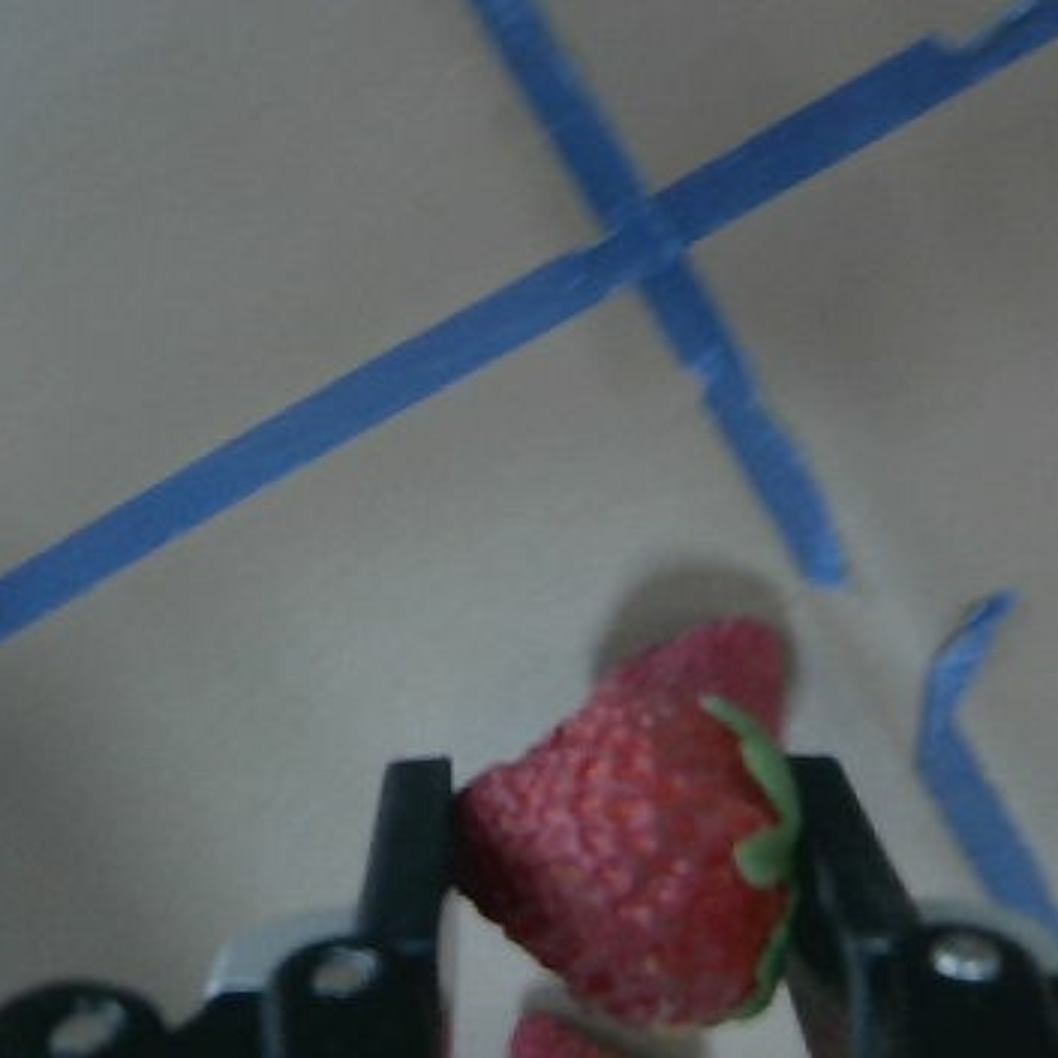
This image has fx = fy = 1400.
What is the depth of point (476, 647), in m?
0.23
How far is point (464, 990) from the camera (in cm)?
24.4
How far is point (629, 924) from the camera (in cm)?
13.4
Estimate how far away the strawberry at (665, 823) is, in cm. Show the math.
Physical span ≈ 3.4 cm
Edge pixels: (458, 823), (795, 823)
Span in pixels = 795 - 458 = 337 px
Depth = focal length * physical span / span in pixels = 1400 * 3.4 / 337 = 14.1 cm
